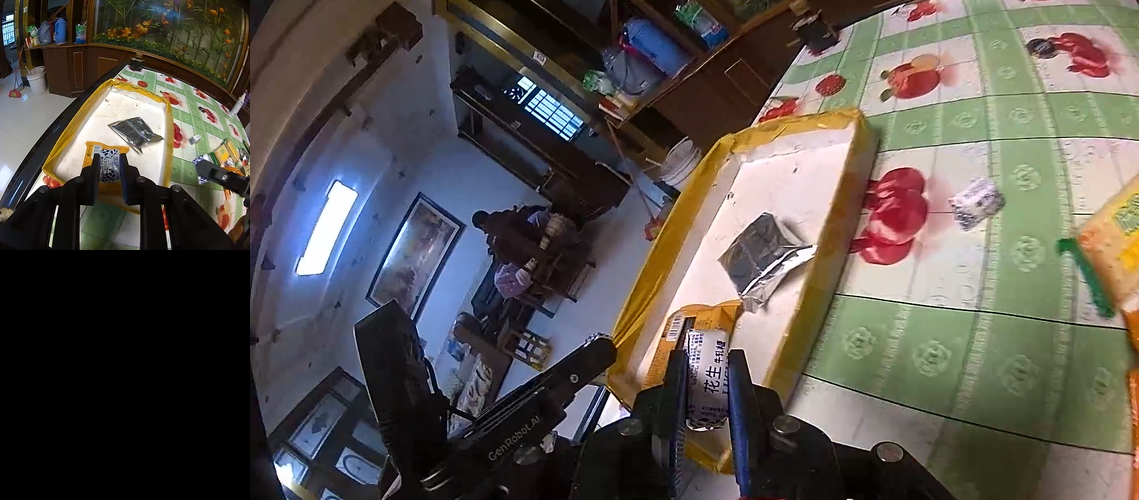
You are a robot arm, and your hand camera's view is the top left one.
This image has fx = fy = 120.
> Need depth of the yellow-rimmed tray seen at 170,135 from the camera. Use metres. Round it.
It's roughly 0.24 m from the lens.
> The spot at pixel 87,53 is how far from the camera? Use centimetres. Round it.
115 cm or so.
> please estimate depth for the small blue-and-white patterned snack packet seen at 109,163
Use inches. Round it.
Around 5 in.
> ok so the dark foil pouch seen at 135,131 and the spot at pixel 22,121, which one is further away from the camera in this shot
The spot at pixel 22,121, I'd say.
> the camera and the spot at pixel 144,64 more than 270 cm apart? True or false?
false
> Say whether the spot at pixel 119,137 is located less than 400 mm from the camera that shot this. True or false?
true
